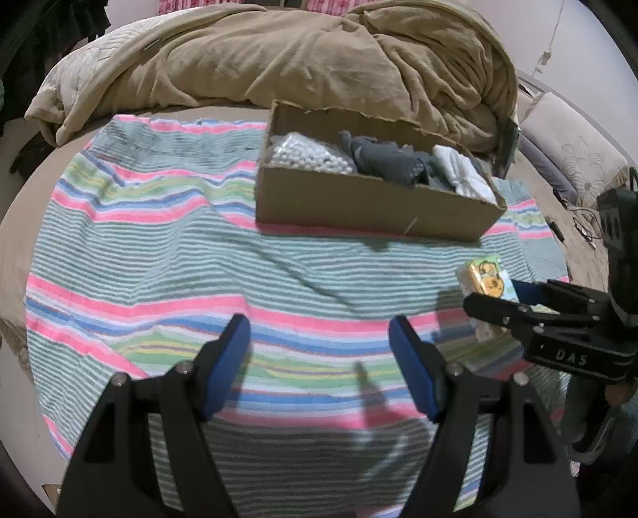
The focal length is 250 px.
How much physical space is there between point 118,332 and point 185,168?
8.00 inches

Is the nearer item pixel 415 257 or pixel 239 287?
pixel 239 287

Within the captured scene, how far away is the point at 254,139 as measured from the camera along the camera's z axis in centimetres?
27.4

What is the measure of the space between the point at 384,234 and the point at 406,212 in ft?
0.10

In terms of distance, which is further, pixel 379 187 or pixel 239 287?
pixel 379 187

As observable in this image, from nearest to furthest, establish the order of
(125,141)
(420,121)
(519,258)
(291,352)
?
(291,352) < (125,141) < (519,258) < (420,121)

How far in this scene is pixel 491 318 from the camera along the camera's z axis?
132mm

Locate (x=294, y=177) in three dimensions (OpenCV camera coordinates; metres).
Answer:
(-0.016, -0.057, 0.167)

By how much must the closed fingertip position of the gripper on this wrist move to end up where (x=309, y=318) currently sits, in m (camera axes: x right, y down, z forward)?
(-0.005, 0.009, 0.042)

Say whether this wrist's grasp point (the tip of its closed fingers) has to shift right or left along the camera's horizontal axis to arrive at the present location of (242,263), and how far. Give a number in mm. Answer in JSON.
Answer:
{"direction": "left", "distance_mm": 54}

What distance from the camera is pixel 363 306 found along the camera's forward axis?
0.611 feet

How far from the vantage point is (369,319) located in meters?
0.18

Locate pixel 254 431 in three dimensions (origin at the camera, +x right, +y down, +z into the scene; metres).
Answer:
(-0.028, 0.078, 0.087)

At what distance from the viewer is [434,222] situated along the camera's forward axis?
21.8cm

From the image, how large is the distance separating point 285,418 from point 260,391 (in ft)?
0.07

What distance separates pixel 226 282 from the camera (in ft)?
0.51

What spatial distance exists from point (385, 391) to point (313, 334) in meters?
0.07

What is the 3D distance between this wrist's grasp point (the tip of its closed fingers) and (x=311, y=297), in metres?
0.05

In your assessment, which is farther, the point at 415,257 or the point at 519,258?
the point at 519,258

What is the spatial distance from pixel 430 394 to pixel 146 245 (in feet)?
0.75

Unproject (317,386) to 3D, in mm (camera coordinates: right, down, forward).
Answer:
(0, 78, 134)

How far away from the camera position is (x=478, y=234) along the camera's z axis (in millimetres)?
237

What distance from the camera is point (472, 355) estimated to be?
17.7 centimetres

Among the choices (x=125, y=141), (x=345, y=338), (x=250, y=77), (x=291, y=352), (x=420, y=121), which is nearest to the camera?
(x=291, y=352)

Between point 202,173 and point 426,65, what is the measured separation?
0.50 m

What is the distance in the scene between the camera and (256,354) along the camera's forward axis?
0.441ft

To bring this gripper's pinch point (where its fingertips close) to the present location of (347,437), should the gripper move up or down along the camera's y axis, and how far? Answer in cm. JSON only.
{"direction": "down", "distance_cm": 5.3}
